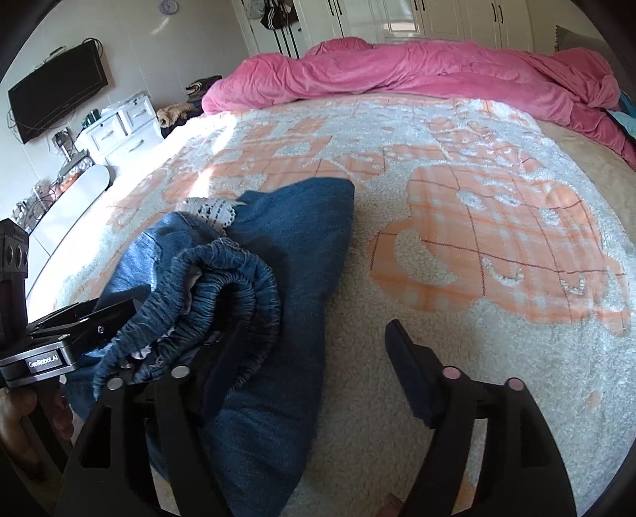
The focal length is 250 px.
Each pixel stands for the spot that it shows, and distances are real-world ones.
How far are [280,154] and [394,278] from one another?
25.5 cm

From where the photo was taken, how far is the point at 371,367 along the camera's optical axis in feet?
0.38

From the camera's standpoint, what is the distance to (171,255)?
0.474 ft

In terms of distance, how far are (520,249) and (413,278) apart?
0.10 metres

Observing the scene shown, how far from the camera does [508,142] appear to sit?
9.08 inches

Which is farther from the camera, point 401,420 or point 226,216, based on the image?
point 226,216

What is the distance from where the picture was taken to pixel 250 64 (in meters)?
0.55

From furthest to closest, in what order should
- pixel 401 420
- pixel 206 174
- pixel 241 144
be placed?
pixel 241 144
pixel 206 174
pixel 401 420

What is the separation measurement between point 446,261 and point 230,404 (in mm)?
153

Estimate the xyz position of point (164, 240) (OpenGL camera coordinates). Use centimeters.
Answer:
(-11.1, 1.5, -15.4)

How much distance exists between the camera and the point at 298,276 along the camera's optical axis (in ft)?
0.46

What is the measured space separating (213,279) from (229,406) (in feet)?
0.21

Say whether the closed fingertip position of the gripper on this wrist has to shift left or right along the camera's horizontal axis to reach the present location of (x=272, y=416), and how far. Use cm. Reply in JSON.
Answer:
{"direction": "left", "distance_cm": 2.1}

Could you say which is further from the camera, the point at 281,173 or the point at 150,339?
the point at 281,173

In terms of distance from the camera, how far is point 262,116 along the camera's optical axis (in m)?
0.51

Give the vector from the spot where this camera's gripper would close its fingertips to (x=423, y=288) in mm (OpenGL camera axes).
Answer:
(65, 20, -9)

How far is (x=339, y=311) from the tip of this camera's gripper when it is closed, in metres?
0.02

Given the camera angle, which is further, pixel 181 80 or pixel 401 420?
pixel 181 80

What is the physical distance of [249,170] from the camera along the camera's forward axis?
0.31 m

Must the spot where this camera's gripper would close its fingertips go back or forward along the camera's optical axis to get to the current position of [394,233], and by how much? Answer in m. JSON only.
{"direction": "forward", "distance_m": 0.044}

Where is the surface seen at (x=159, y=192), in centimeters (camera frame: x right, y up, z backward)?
(-27.4, 12.1, -35.3)

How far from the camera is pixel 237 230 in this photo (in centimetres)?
18.1

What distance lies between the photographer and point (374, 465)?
0.08 meters

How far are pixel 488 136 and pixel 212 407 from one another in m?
0.41

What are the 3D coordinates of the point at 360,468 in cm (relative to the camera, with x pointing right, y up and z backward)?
(2.0, -9.5, -8.1)

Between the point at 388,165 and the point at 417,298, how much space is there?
0.527 ft

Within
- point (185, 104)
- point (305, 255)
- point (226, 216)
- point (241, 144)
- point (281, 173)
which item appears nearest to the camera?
point (305, 255)
